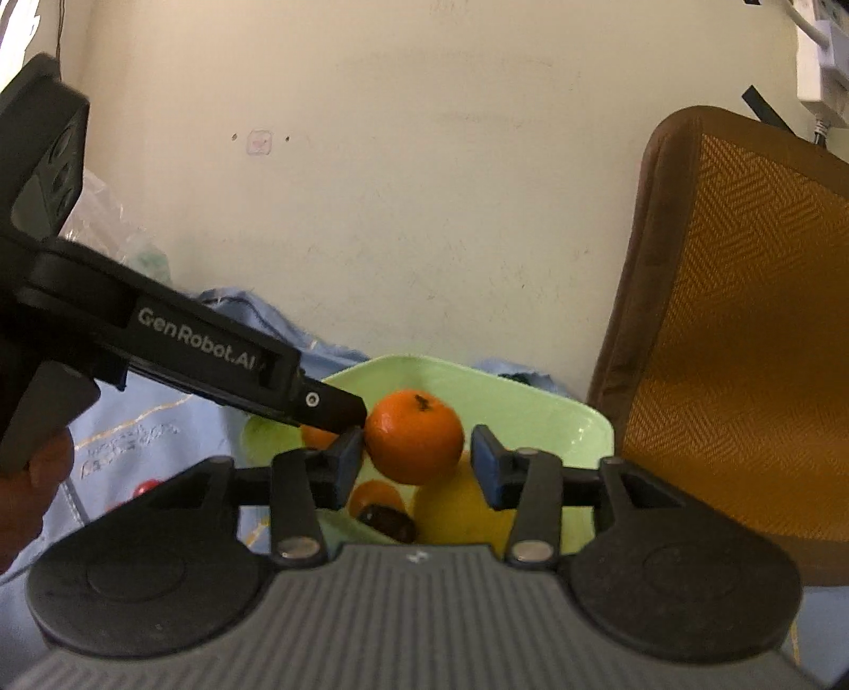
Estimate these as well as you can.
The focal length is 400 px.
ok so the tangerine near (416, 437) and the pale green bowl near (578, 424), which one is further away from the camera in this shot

The pale green bowl.

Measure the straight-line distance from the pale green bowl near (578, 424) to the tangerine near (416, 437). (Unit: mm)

151 mm.

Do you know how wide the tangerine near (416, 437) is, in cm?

3.7 cm.

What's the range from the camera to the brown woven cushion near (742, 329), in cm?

21.0 cm.

